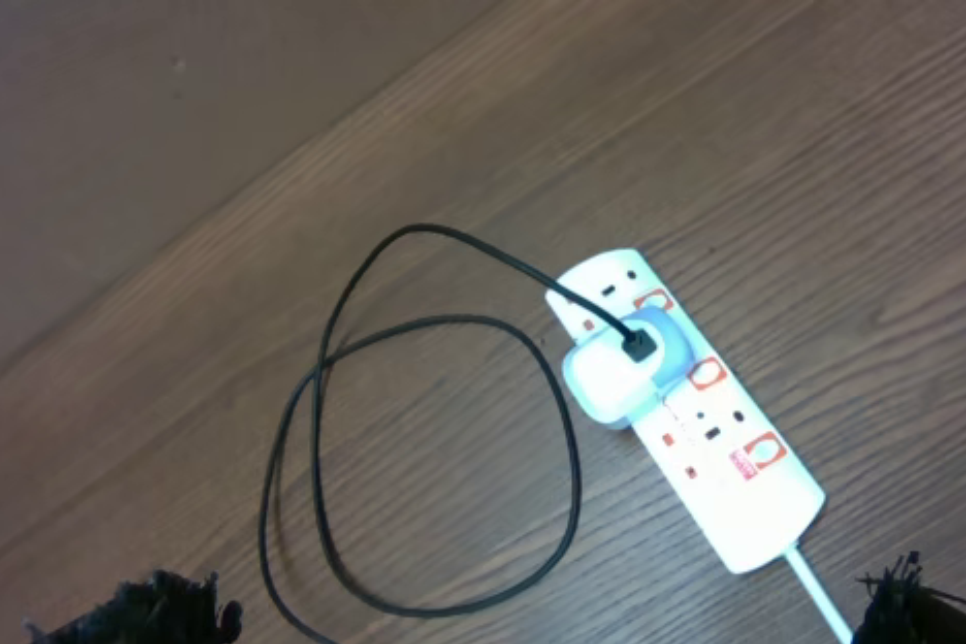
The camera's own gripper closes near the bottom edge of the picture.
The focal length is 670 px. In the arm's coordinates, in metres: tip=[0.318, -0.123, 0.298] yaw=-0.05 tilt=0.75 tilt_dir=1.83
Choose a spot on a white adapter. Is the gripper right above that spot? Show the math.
White adapter: at (675, 395)
Going straight down, the gripper lands at: (692, 577)
Offset right in the picture: about -0.002 m
Offset up in the picture: about 0.100 m
Picture right, in the arm's axes = (cos(yaw), sin(yaw)) = (cos(-0.05), sin(-0.05)) = (0.999, -0.050)
Picture up, in the arm's axes = (-sin(yaw), cos(yaw)) = (0.050, 0.999)
Move = offset right * picture right + offset up * picture up = -0.002 * (0.999, -0.050) + 0.100 * (0.050, 0.999) = (0.003, 0.100) m
Goal = tip + move = (0.318, -0.123) + (0.003, 0.100) = (0.321, -0.023) m
Distance to move = sqrt(0.003^2 + 0.100^2) = 0.100 m
Lined up (within 0.02 m)? 0.100 >= 0.02, so no
